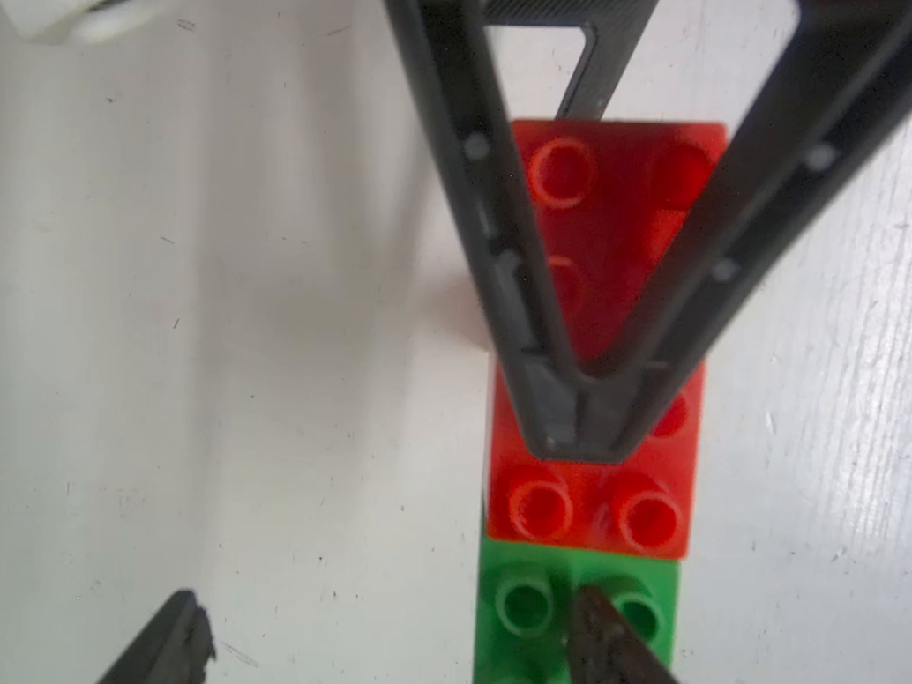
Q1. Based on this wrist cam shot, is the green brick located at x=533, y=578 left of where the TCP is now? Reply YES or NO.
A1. NO

